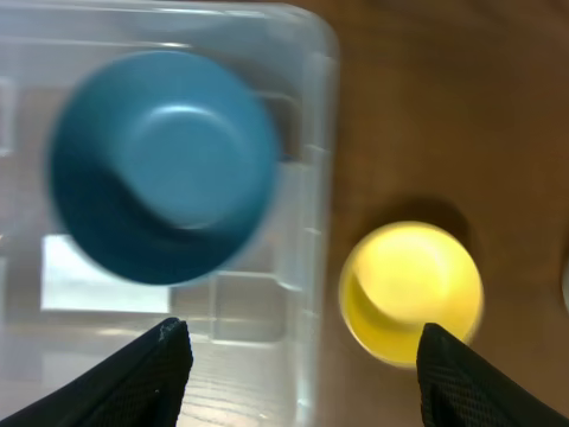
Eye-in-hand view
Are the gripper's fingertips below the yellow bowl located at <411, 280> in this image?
Yes.
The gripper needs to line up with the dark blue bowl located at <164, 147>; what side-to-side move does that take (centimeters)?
Left: 12.1 centimeters.
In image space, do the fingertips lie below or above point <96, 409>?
Above.
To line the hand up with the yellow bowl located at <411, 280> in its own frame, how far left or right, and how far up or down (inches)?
Right: 4.2 inches, down: 5.5 inches.
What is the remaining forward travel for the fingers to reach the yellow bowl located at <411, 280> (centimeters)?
23.6 centimeters.
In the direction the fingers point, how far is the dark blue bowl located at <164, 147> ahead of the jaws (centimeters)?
26.1 centimeters.
